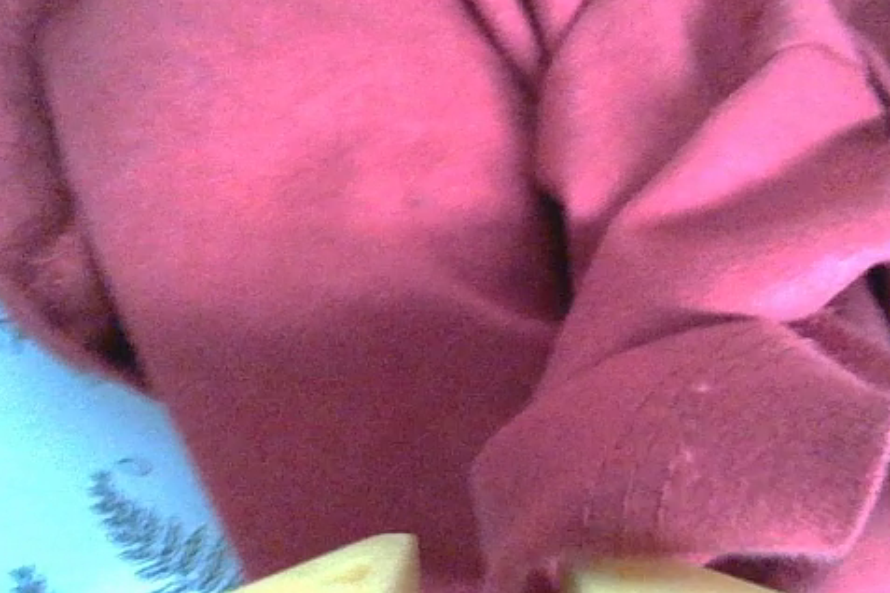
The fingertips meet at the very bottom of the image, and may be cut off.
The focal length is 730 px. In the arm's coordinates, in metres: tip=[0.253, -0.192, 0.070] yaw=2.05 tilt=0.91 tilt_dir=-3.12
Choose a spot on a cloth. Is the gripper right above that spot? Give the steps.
Cloth: at (534, 209)
Spot straight below the gripper: (490, 565)
Error right in the picture ≈ 0.027 m
Error up in the picture ≈ 0.068 m
Picture right, in the arm's axes = (cos(yaw), sin(yaw)) = (cos(2.05), sin(2.05)) = (-0.461, 0.887)
Picture up, in the arm's axes = (-sin(yaw), cos(yaw)) = (-0.887, -0.461)
Move = error right * picture right + error up * picture up = 0.027 * (-0.461, 0.887) + 0.068 * (-0.887, -0.461) = (-0.073, -0.007) m
New position = tip + move = (0.253, -0.192) + (-0.073, -0.007) = (0.180, -0.199) m
Distance to move = sqrt((-0.073)^2 + (-0.007)^2) = 0.073 m
Lined up (within 0.02 m)? 0.073 >= 0.02, so no
